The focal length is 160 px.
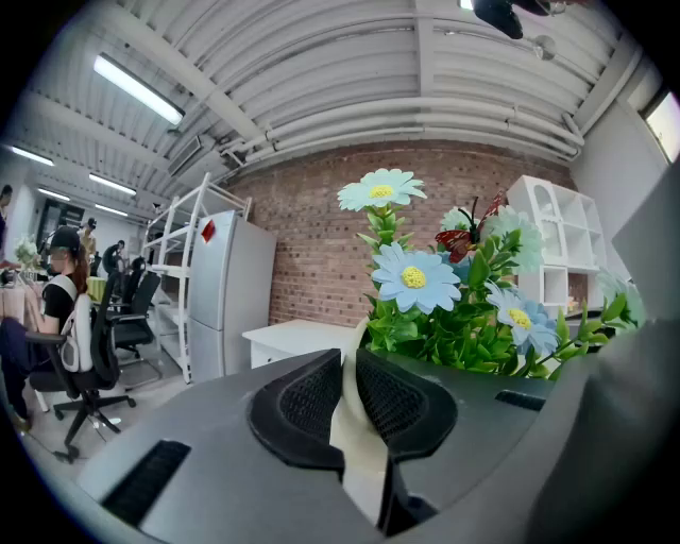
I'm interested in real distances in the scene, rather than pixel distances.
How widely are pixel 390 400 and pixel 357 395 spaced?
3.1 cm

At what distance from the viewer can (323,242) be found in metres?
1.395

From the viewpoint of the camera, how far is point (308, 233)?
145.0 centimetres

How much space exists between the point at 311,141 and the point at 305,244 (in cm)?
107.1

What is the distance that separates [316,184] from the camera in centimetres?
148.7

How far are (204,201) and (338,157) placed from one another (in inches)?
57.08

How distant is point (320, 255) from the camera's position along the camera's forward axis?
1393mm

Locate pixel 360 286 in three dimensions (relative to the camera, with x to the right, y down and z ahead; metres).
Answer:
(0.138, 0.118, 1.265)

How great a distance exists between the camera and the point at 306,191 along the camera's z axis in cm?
151.0

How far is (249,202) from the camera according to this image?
1.639 metres

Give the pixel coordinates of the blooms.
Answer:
(446, 298)

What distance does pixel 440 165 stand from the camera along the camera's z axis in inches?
45.32

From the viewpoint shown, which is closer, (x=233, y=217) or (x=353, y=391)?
(x=353, y=391)

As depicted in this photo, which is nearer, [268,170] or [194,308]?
[194,308]

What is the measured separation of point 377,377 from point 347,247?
127.8cm

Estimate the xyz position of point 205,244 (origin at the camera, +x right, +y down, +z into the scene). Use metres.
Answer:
(-1.066, -0.207, 1.013)

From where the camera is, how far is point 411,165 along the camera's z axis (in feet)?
4.030

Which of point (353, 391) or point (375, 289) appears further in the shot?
point (375, 289)

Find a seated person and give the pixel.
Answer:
(60, 308)
